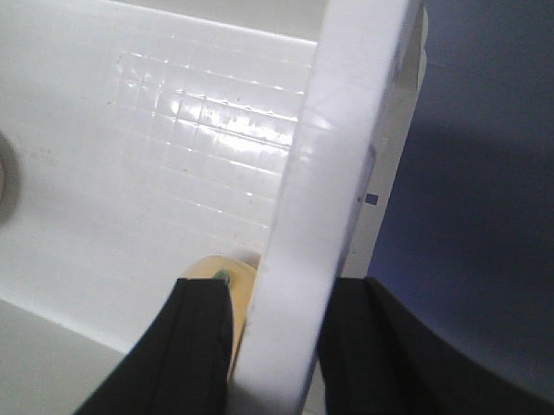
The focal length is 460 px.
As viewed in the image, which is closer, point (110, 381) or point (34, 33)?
point (110, 381)

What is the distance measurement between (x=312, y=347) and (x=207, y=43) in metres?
0.282

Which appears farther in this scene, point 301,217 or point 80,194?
point 80,194

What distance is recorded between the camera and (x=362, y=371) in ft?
0.280

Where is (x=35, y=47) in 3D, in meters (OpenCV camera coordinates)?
(-0.195, -0.129, 0.368)

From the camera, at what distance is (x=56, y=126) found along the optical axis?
0.368 m

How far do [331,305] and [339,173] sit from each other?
33mm

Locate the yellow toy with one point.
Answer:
(242,280)

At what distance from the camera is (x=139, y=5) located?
0.336 meters

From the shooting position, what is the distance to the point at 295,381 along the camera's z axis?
89 millimetres

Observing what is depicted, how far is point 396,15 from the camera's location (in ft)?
0.268

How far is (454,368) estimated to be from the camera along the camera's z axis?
3.07 inches

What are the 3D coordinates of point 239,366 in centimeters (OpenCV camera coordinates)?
(-0.7, 3.1, 9.1)

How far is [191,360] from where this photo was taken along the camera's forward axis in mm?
83

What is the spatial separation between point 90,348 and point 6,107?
0.685 feet

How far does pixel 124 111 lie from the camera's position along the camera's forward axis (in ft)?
1.147

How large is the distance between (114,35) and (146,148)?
0.292 feet
